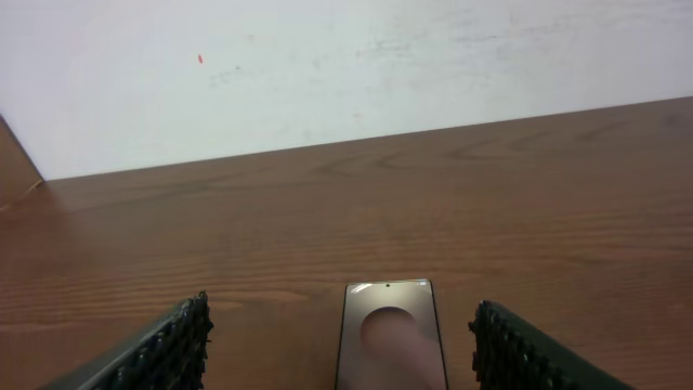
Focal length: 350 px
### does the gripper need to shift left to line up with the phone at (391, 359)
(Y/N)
N

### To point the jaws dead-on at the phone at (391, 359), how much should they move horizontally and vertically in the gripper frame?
It's 3.2 cm to the right and 15.2 cm down.

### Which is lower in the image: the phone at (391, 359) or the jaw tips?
In the image, the phone at (391, 359) appears lower than the jaw tips.

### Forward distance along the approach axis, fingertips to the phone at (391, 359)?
The phone at (391, 359): 11.0 cm.

